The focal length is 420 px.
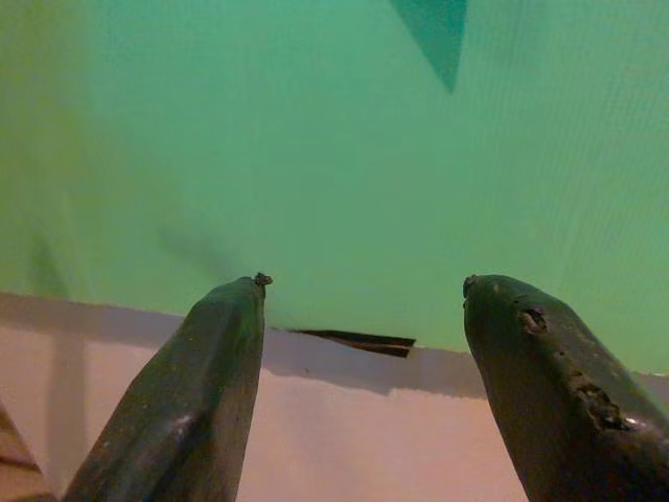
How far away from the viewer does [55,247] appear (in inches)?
11.01

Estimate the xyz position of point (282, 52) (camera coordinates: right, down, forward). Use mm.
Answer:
(-23, -86, 188)

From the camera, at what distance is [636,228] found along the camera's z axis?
0.190m

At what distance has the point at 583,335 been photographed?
68mm

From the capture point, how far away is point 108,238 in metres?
0.264

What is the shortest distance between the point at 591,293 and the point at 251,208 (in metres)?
0.178

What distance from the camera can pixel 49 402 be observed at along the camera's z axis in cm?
40.5

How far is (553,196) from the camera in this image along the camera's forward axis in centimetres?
19.1

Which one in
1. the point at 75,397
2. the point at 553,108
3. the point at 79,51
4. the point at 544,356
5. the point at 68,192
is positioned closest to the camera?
the point at 544,356

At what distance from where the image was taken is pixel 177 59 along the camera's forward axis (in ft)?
0.659

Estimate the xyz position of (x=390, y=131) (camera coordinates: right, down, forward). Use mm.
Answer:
(25, -52, 193)

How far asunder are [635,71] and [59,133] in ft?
0.921

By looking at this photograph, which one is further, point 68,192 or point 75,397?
point 75,397

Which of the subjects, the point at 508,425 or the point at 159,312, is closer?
the point at 508,425

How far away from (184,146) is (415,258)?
13.4 centimetres

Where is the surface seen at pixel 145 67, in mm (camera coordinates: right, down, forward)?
(-93, -87, 207)

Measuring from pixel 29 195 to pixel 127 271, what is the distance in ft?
0.246

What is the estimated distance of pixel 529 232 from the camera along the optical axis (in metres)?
0.201

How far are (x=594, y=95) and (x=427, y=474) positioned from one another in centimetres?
28.4

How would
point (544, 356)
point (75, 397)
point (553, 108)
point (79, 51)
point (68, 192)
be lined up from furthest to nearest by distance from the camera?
point (75, 397) → point (68, 192) → point (79, 51) → point (553, 108) → point (544, 356)

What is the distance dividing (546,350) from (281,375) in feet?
0.864

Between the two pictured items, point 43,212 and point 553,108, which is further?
point 43,212

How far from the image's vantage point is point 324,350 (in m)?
0.286
